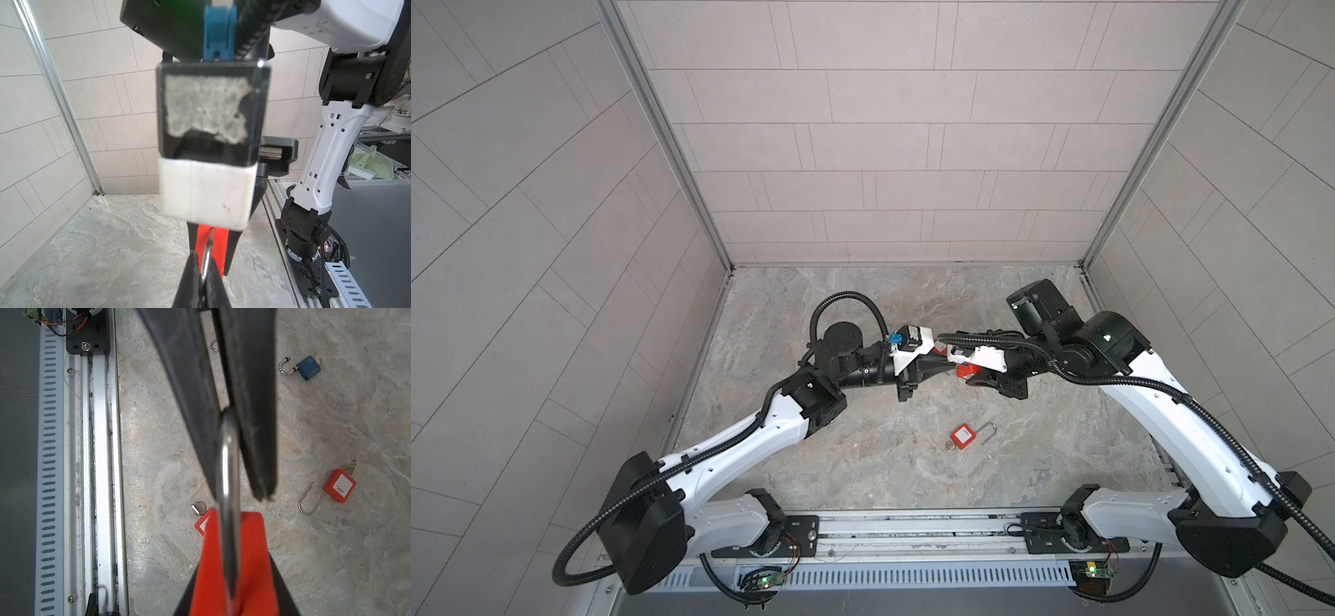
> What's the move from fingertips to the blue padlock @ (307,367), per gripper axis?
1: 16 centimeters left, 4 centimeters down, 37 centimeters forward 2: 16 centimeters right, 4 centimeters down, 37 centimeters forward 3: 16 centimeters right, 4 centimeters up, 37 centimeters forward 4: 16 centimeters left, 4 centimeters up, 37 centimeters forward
3
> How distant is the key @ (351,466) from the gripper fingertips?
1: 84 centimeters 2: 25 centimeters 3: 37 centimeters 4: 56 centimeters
3
